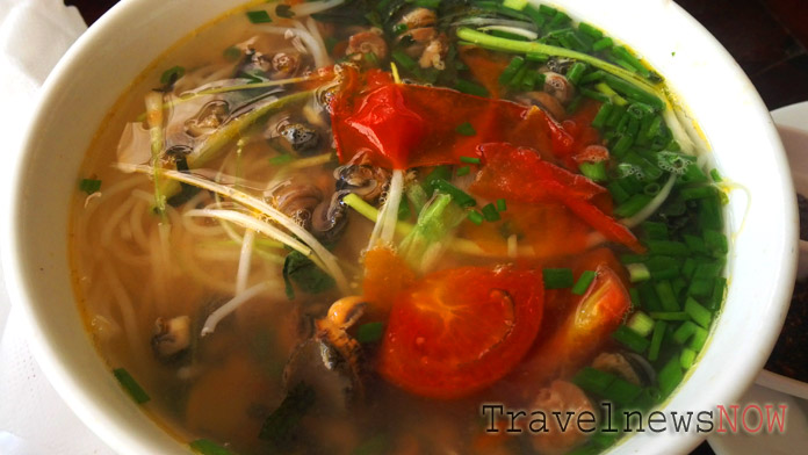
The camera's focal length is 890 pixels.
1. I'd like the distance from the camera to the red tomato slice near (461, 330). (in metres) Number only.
0.221
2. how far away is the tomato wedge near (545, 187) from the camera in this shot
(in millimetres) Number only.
245
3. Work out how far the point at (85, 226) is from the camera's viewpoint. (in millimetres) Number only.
245
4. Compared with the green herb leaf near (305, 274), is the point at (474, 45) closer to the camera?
no
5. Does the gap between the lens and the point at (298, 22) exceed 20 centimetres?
yes
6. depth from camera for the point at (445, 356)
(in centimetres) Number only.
21.9
